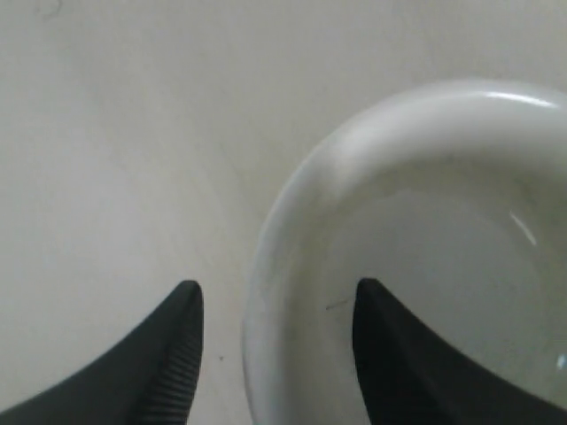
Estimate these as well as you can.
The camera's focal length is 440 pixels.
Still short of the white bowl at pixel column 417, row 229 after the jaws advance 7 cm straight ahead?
Nope

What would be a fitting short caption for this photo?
Gripper reaching over a pale round dish

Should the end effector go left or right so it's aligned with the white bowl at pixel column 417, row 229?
Right

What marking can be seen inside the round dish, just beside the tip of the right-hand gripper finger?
A thin dark line

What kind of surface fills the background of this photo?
It is a plain, pale, off-white surface.

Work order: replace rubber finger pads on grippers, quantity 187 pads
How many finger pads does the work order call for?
The work order calls for 187 pads.

